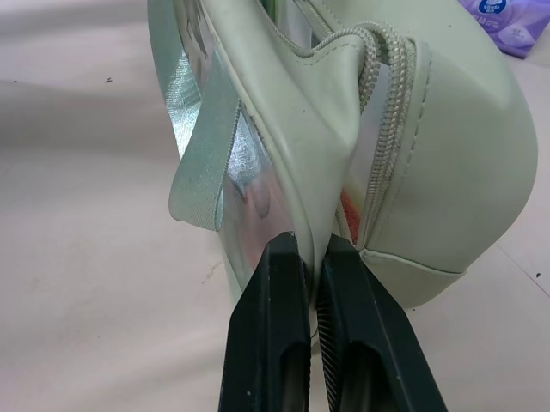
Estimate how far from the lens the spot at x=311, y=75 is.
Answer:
8.6cm
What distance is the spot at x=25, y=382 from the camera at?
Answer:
16.4cm
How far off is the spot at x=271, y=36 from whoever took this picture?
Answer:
9.0cm
